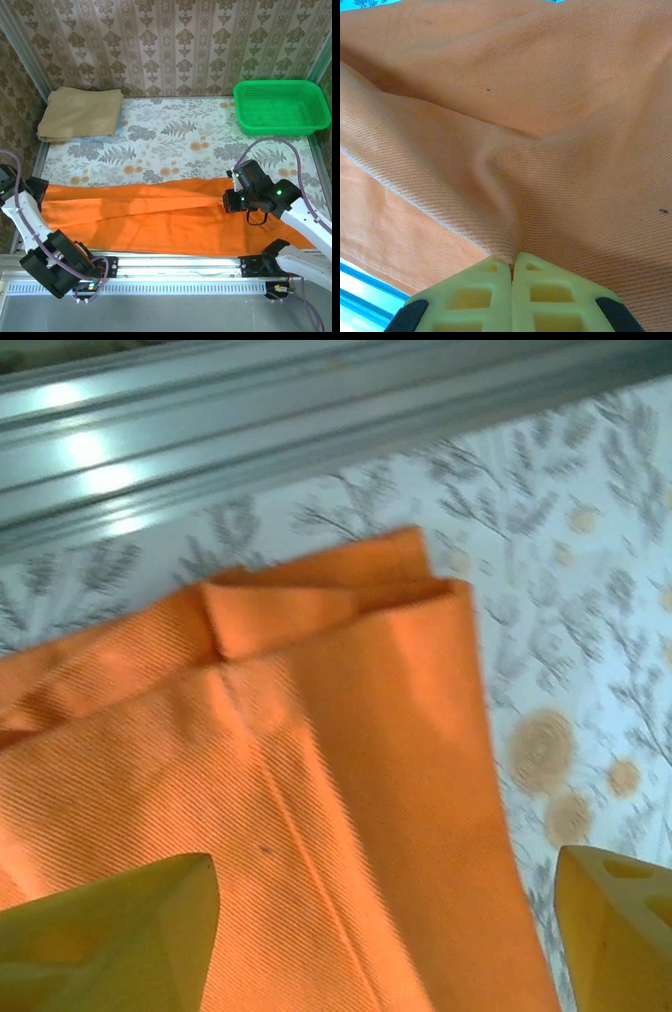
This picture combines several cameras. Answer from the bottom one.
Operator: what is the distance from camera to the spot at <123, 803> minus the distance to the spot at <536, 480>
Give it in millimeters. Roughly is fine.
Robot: -64 mm
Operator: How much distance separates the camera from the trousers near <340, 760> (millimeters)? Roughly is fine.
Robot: 184 mm
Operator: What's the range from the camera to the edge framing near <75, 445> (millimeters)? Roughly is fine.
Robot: 189 mm
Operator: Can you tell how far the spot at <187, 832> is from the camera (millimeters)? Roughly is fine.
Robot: 174 mm
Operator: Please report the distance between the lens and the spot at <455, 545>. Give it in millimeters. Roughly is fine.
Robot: 221 mm
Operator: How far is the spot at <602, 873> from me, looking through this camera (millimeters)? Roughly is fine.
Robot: 76 mm
